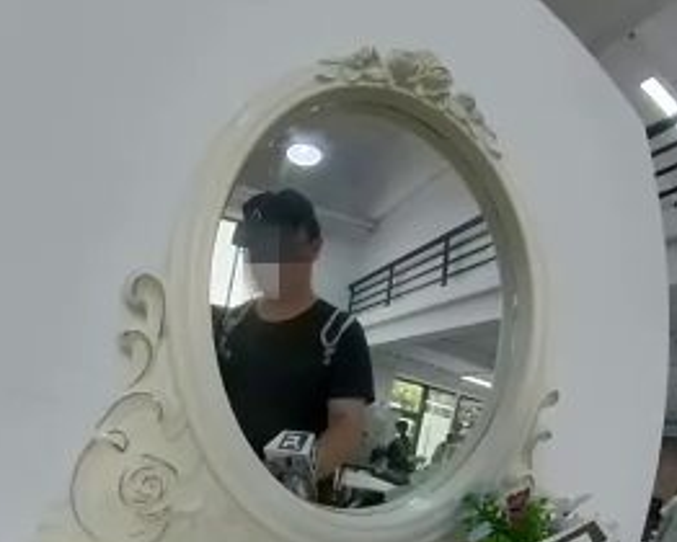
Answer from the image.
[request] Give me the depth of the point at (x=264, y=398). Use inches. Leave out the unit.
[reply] 17.3
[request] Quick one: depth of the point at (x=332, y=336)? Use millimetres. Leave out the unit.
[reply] 508
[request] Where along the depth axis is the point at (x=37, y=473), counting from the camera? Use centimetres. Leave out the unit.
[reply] 28.4
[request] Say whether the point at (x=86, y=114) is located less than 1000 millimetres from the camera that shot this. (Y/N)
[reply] Y
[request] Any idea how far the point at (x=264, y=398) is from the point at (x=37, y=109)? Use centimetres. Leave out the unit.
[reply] 47.0
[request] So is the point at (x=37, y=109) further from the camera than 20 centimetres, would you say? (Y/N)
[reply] Y
